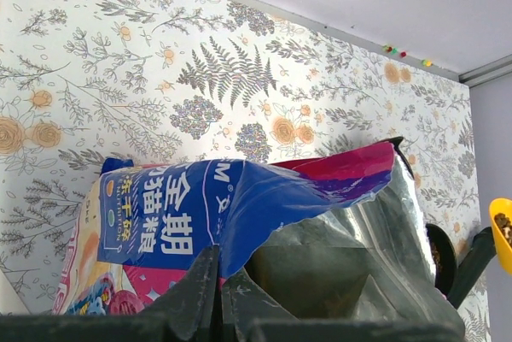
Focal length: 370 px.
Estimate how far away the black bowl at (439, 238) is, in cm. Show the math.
Physical size ~ 10.8 cm
Edges: (438, 227), (448, 291)
Apparent size = sqrt((448 - 438)**2 + (291 - 227)**2) = 65 px
Depth = focal length * physical size / apparent size = 370 * 10.8 / 65 = 61.5 cm
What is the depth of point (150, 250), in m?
0.190
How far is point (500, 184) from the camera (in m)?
0.753
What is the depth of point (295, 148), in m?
0.547
